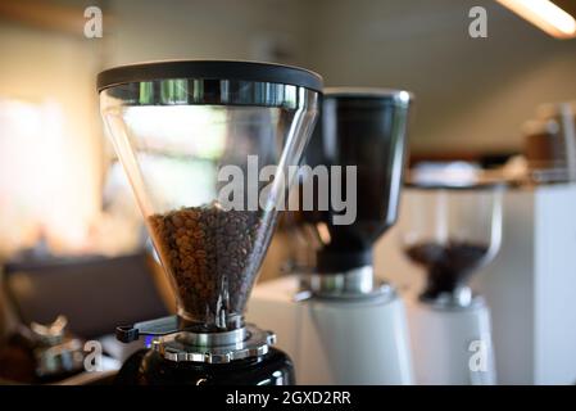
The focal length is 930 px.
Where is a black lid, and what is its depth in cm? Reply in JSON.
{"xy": [211, 73], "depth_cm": 81.0}
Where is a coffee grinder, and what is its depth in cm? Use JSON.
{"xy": [208, 204], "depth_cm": 87.0}
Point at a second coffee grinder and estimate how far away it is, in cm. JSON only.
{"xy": [343, 272], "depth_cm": 109.7}
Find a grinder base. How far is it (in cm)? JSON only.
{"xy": [205, 371], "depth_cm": 85.2}
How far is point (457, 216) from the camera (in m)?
1.320
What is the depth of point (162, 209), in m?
0.884
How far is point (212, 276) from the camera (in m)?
0.883
